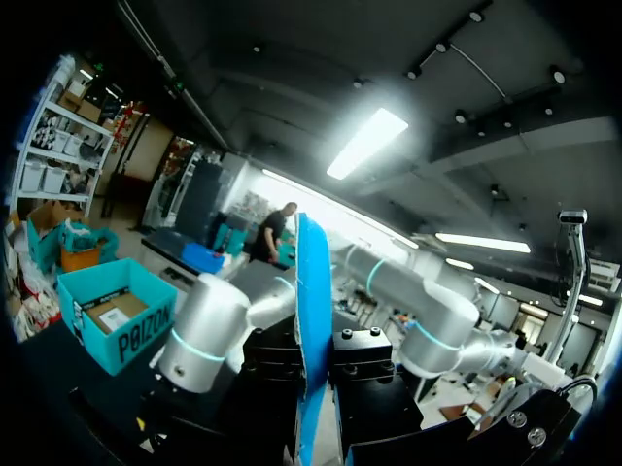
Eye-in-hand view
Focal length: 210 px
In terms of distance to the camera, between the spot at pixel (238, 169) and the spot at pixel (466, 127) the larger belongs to the spot at pixel (238, 169).
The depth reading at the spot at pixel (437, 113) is 1.73 m.
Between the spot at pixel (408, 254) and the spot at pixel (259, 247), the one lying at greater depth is the spot at pixel (408, 254).
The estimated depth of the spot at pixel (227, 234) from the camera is 2.11 m.
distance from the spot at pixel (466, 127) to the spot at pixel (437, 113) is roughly 0.38 m
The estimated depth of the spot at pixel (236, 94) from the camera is 3.01 m.
